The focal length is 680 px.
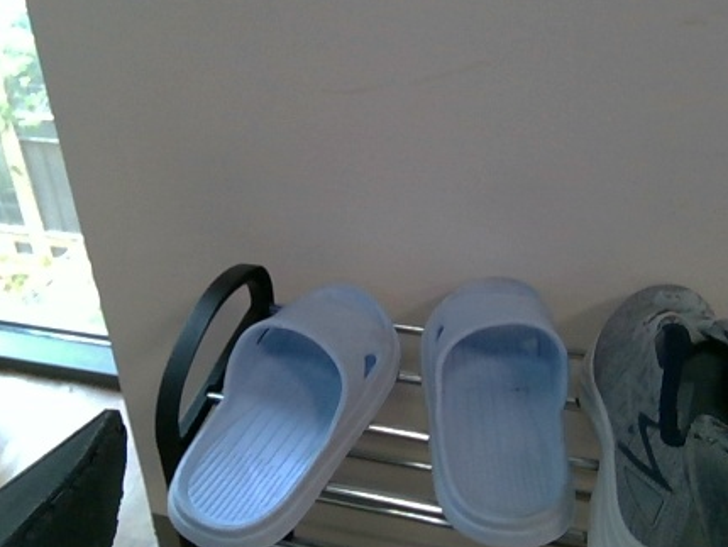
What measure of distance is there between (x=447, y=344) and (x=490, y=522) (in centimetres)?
12.6

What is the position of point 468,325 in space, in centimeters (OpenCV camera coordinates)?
(7.2, 3.6, 46.8)

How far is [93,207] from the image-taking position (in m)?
0.61

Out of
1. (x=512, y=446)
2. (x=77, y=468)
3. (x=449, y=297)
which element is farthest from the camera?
(x=449, y=297)

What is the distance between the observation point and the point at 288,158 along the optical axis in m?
0.54

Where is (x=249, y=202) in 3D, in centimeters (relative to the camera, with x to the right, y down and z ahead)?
(-9.7, -6.0, 57.3)

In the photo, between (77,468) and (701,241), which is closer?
(77,468)

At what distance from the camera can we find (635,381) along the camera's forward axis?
397 millimetres

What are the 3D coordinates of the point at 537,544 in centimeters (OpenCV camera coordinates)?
(9.8, 15.4, 38.1)

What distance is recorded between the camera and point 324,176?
0.55m

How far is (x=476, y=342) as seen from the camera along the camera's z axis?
0.50 m

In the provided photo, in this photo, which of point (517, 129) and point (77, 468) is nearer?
point (77, 468)

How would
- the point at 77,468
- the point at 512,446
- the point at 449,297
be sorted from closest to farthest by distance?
the point at 77,468
the point at 512,446
the point at 449,297

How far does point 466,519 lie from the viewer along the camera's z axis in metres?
0.38

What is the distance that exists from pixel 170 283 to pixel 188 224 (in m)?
0.07

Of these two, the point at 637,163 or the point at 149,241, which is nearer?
the point at 637,163

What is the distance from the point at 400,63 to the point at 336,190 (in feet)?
0.38

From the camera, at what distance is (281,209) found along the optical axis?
1.869 feet

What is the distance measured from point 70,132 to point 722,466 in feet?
1.92

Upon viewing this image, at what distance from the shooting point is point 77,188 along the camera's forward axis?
1.973ft

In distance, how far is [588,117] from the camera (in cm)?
48.6

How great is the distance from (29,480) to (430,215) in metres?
0.48

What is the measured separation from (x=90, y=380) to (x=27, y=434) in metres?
0.16
